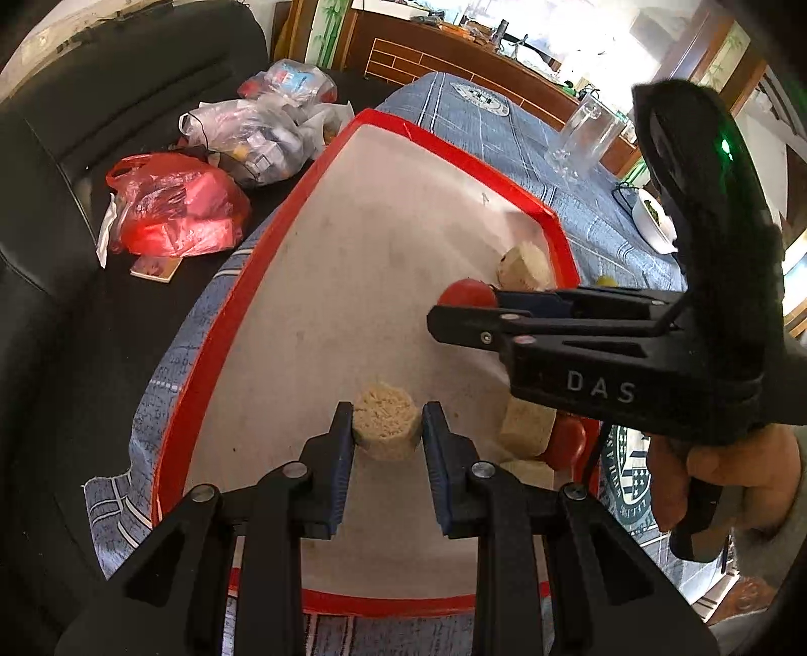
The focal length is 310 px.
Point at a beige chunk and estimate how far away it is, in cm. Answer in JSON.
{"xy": [385, 413], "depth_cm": 10.9}
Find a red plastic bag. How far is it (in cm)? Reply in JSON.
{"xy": [183, 208], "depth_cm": 42.2}
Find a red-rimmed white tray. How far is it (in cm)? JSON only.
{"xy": [396, 215], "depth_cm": 19.8}
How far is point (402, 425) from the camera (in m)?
0.106
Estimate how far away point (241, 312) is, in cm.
11.9
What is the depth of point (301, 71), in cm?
60.9
